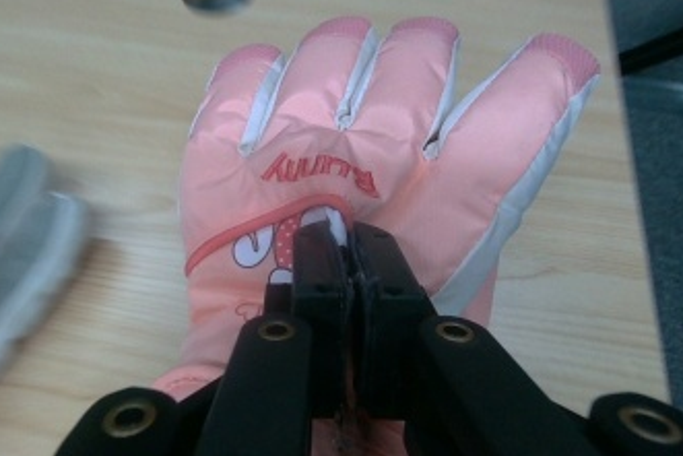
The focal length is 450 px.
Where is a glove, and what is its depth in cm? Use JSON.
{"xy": [333, 137], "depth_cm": 11.8}
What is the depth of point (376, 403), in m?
0.080
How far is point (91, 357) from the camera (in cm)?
18.9
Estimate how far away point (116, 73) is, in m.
0.266
